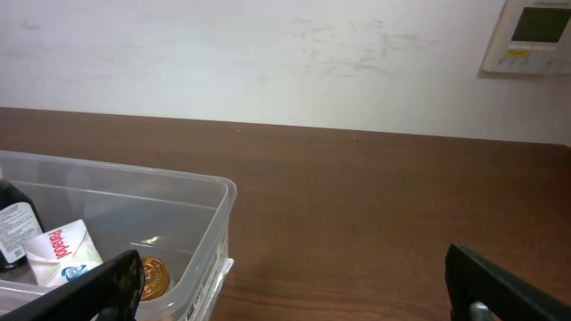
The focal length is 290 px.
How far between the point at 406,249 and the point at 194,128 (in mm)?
445

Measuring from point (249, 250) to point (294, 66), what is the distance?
0.381 metres

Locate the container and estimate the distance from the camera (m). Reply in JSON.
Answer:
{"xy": [214, 222], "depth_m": 0.217}

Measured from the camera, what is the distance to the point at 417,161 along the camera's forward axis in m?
0.513

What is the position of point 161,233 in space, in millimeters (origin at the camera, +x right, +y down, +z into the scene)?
(-125, 76, 298)

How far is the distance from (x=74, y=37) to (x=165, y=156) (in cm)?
33.1

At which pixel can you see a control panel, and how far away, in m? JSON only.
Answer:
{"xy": [531, 36], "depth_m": 0.501}

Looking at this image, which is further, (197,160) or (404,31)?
(404,31)

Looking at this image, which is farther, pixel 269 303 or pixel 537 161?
pixel 537 161

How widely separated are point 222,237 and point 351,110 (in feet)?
1.477

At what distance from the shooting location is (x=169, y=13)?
535 mm

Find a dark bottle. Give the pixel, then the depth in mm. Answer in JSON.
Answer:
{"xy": [13, 226], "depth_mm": 268}

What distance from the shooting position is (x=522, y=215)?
396 mm

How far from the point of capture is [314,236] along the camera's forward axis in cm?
34.2

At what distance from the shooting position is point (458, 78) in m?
0.557

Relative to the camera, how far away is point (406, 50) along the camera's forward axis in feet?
1.763

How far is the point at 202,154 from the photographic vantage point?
1.639ft

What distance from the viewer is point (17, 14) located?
0.555 meters

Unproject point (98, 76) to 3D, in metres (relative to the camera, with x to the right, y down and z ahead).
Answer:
(-0.388, -0.176, 0.604)

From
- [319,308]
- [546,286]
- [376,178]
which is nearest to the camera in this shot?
[319,308]
